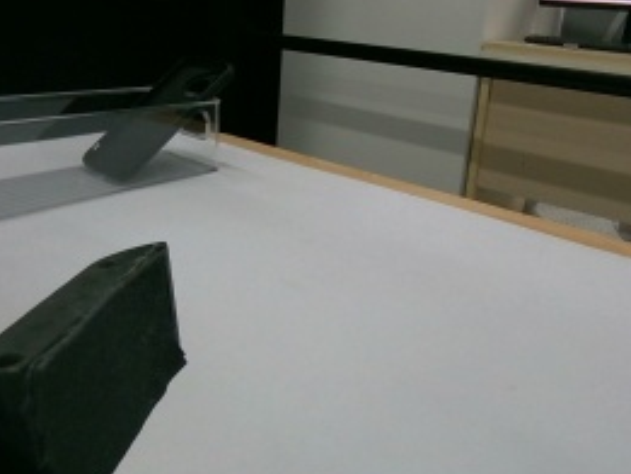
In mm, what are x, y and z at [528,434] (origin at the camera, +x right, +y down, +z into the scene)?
(93, 86, 220)

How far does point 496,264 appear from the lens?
380 mm

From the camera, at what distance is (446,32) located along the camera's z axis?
58.17 inches

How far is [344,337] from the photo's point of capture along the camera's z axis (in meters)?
0.29

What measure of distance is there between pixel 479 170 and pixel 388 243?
1.27 m

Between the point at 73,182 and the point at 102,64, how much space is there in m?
0.92

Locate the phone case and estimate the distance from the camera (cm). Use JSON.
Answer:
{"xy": [143, 122], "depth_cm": 48.2}

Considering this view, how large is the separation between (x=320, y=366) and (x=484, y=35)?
1.40 m

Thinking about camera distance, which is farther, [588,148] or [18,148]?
[588,148]

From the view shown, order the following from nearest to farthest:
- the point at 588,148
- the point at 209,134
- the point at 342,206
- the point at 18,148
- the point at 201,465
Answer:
1. the point at 201,465
2. the point at 18,148
3. the point at 342,206
4. the point at 209,134
5. the point at 588,148

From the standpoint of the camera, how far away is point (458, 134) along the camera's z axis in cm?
155.1

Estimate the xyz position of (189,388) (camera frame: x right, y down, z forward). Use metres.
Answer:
(-0.056, 0.069, 0.247)

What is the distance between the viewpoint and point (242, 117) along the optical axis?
5.352 ft

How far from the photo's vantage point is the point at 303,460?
0.21 meters

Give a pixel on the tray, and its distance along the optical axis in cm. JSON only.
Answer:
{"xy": [8, 182], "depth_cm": 41.6}

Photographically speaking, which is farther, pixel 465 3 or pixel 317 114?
pixel 317 114

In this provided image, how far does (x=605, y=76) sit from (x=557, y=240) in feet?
2.45

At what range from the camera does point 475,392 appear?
24.6cm

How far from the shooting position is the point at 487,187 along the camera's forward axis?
1581 mm
